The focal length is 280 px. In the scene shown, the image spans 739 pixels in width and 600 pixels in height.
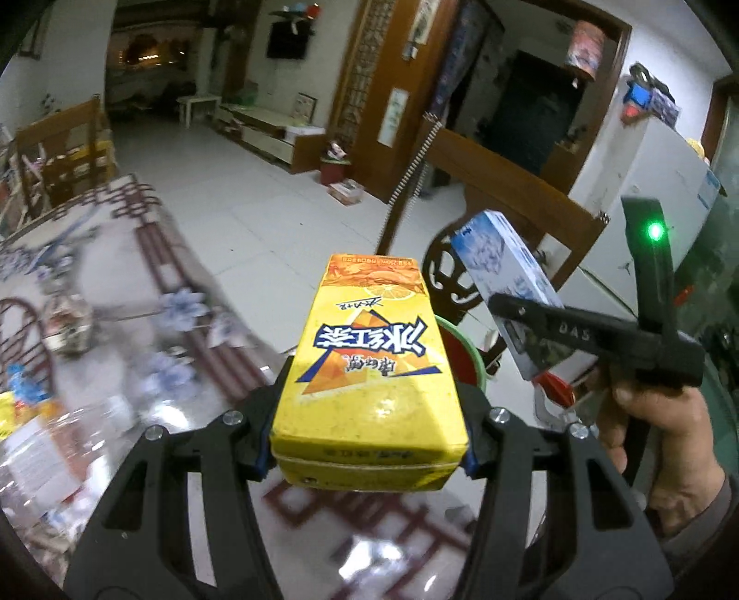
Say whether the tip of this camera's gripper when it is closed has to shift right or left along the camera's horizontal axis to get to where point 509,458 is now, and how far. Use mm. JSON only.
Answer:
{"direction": "right", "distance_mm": 35}

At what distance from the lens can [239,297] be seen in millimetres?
1241

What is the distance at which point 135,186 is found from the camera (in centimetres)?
42.3

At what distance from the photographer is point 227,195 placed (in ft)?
6.114

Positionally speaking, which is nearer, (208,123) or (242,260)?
(242,260)

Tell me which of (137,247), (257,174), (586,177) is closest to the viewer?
(137,247)

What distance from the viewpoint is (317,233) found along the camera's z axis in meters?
1.766

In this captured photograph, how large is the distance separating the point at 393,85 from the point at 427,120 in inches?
69.82

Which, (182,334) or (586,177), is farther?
(586,177)

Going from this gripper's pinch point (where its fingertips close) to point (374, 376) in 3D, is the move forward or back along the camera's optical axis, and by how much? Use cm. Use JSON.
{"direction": "back", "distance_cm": 4.3}

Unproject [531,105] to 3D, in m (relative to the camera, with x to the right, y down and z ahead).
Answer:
(2.130, -2.387, 2.645)

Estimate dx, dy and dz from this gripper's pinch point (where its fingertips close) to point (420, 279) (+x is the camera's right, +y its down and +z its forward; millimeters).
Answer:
(29, -41, 23)

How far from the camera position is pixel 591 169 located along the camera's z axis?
1.181m

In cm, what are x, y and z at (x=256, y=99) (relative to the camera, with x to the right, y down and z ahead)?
(-139.2, -237.6, 277.9)

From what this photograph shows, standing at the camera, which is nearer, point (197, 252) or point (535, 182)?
point (535, 182)

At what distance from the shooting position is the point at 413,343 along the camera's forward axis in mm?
103

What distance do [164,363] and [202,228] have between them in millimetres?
1611

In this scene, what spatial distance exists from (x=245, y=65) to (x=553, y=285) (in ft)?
13.693

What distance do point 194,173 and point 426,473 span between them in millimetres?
2714

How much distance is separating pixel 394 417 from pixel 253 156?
10.037 ft

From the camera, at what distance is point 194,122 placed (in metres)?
3.231

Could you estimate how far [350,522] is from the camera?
167 mm

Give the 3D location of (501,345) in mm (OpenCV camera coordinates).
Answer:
(284, 117, 548)

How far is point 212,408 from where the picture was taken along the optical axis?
209mm

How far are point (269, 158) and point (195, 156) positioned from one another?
81.0cm

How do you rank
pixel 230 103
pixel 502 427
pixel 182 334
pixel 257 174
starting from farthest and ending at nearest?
1. pixel 230 103
2. pixel 257 174
3. pixel 182 334
4. pixel 502 427

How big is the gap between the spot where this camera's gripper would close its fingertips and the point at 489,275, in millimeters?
149
